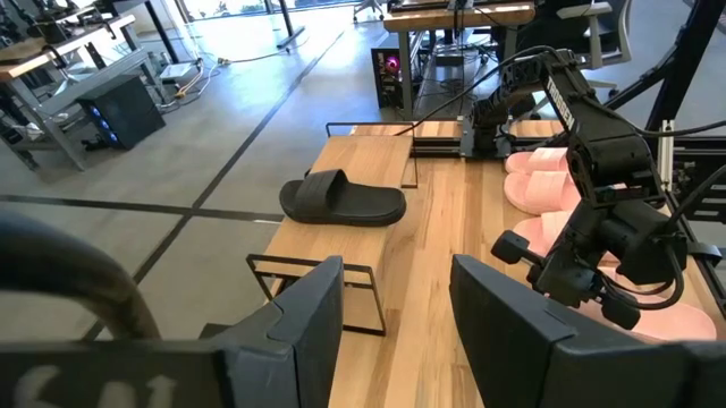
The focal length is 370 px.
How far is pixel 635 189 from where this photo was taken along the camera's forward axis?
416 millimetres

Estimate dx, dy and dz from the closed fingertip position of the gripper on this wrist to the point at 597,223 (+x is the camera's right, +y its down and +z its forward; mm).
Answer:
(267, 0, 326)

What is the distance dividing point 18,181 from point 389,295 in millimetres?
3627

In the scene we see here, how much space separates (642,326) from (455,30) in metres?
1.895

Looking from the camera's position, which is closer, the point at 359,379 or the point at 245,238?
the point at 359,379

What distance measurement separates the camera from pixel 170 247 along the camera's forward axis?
6.977 ft

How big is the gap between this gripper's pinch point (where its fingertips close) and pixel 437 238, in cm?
68.8

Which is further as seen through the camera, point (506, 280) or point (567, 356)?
point (506, 280)

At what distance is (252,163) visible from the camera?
2681 millimetres

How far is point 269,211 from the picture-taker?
225.1cm

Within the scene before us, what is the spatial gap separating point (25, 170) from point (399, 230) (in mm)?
3710

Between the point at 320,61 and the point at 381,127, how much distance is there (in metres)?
3.226

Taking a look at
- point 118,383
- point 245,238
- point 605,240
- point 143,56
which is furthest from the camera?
point 143,56

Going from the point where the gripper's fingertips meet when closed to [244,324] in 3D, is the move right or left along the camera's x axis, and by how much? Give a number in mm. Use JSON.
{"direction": "left", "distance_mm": 31}

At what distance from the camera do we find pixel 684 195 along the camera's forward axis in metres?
0.856

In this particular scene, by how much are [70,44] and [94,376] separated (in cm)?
367.9

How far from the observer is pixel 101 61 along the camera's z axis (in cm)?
337.6

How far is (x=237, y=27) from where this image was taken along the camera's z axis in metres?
5.184

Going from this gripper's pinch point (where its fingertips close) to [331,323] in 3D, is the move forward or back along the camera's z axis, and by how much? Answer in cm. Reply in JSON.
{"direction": "back", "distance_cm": 2.5}

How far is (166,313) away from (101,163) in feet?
6.243

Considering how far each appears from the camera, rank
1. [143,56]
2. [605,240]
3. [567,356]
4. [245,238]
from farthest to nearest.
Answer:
[143,56]
[245,238]
[605,240]
[567,356]

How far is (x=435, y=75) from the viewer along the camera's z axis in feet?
10.362

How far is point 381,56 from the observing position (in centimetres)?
284.1

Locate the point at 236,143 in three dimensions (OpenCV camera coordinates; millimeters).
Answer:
(-1038, -518, 2946)

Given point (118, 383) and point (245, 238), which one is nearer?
point (118, 383)

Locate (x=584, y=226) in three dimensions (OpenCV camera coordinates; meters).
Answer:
(0.271, 0.023, 0.450)

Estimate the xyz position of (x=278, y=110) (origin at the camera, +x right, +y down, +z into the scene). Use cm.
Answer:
(-77.5, -86.6, 326.2)
